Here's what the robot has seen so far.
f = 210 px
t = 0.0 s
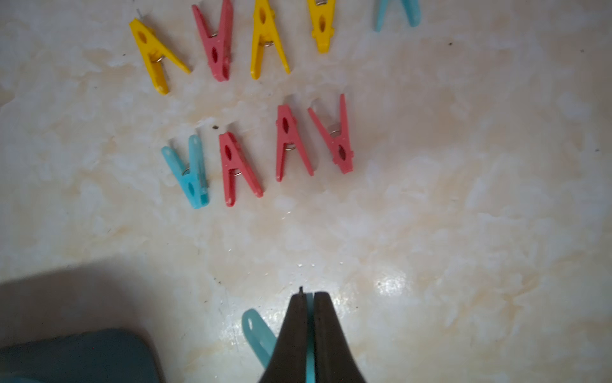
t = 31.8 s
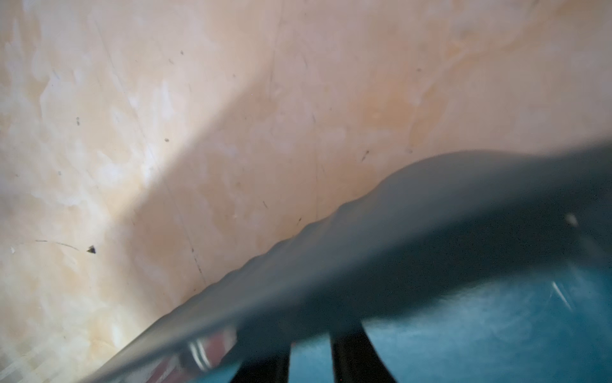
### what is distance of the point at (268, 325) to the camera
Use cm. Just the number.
7.3

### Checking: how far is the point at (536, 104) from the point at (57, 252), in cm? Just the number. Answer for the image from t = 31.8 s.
27.7

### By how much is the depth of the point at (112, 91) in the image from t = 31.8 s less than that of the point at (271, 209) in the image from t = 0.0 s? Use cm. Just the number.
8.1

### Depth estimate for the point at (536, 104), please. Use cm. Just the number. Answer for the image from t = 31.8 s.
6.4

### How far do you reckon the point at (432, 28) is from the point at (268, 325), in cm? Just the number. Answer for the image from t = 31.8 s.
10.3

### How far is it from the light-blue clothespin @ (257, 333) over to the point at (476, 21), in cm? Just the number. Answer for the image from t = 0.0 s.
29.5

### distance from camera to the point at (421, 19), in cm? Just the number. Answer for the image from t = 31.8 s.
6.6

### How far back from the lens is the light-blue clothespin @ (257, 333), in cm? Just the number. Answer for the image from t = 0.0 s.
19.3

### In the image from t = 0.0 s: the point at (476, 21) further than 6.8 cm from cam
yep

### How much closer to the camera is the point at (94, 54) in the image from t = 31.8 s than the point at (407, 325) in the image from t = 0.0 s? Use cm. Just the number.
8.1

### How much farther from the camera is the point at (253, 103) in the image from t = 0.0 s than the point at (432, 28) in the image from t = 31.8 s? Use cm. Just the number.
11.4

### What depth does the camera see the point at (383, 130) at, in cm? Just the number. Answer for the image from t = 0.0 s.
17.2

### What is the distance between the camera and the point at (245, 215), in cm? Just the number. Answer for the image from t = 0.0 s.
18.8

